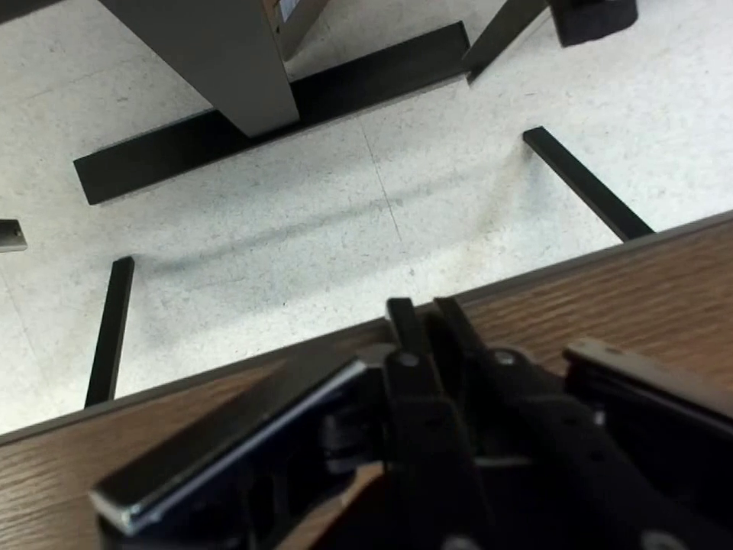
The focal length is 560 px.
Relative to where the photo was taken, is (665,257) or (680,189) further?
(680,189)

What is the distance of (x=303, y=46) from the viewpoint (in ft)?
3.011

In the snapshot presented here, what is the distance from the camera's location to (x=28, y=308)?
941 millimetres

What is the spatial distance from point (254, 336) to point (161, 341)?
16.3cm

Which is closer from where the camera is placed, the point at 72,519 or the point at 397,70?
the point at 72,519

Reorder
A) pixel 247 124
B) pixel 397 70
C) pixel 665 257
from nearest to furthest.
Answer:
pixel 665 257 → pixel 247 124 → pixel 397 70

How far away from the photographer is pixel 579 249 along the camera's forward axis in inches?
40.00

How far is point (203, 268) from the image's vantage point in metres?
0.952

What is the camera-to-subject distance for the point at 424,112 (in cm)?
95.1

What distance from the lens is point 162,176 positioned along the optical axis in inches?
36.20

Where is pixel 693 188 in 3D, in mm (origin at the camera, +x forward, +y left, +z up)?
(1018, -573, 152)

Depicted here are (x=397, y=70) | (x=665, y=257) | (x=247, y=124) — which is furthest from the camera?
(x=397, y=70)

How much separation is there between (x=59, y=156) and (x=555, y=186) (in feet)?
2.771

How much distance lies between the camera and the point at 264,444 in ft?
0.317

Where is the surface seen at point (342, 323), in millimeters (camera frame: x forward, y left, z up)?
(986, 43, -86)

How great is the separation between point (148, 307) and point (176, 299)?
2.03 inches

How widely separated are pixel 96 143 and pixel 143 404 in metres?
0.861

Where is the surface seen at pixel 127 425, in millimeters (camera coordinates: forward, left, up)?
(188, 82, -52)

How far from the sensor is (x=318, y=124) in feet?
3.030

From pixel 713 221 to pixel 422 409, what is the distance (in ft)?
0.457

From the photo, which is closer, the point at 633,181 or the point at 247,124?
the point at 247,124

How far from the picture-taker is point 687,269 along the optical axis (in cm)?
18.6

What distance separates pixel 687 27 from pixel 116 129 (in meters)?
0.978
